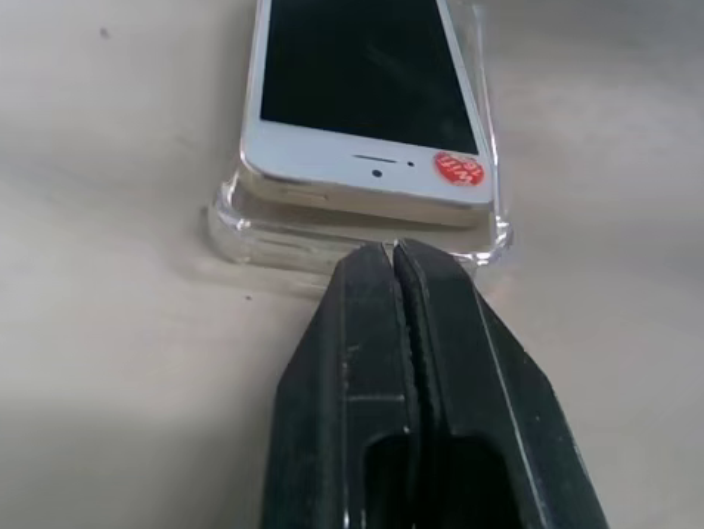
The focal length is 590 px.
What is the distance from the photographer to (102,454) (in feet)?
0.267

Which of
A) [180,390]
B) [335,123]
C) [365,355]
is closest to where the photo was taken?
[365,355]

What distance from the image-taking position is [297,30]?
0.465ft

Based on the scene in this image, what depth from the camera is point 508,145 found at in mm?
142

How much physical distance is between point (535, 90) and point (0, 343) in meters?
0.140

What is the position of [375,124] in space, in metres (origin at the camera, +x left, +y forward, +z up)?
(-0.005, 0.123, 0.030)

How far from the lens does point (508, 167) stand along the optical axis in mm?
136

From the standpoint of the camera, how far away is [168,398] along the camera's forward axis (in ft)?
0.284

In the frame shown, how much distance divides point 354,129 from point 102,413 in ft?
0.235

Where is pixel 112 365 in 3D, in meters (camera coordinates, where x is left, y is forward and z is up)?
(0.036, 0.088, -0.015)

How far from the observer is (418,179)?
4.41 inches

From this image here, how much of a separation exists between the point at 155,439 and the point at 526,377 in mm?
52

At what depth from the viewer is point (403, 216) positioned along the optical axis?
0.113 m

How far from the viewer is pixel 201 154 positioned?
0.121 metres

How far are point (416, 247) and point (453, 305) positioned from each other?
21mm

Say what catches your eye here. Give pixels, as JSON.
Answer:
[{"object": "clear case", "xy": [357, 241]}]

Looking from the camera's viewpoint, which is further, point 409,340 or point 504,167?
point 504,167

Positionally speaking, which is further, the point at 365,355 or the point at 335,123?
the point at 335,123
